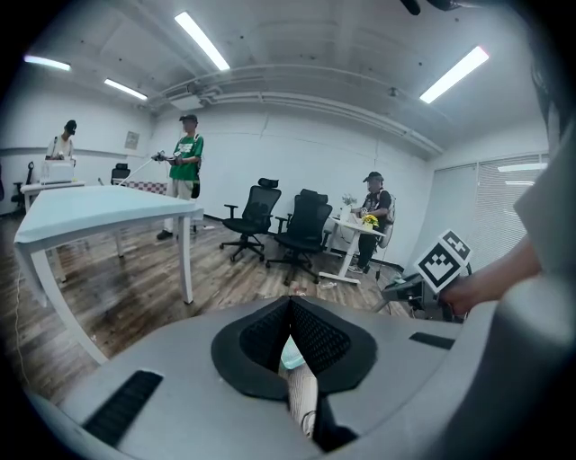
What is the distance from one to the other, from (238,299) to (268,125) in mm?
3140

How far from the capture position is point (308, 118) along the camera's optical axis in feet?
7.577

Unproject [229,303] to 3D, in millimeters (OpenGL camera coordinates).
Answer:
(-465, -582, -949)

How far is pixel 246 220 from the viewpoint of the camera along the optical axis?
1.894 meters

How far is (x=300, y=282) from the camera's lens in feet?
4.822

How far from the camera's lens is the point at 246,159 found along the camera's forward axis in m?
2.635

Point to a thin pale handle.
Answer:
(301, 395)

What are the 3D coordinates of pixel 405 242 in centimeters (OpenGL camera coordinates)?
(253.8, -26.9, -239.9)

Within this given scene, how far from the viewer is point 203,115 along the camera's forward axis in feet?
8.348

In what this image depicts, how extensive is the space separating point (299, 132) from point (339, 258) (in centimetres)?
261.7

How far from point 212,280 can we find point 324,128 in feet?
10.267

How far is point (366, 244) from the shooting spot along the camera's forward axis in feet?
6.341

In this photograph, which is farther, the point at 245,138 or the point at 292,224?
the point at 245,138

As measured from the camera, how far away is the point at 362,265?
2.037 m

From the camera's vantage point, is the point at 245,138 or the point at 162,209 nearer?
the point at 162,209

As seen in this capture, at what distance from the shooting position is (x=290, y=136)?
2.430 meters

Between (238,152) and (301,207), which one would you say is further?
(238,152)

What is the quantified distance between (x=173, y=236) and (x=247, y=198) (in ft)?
5.218
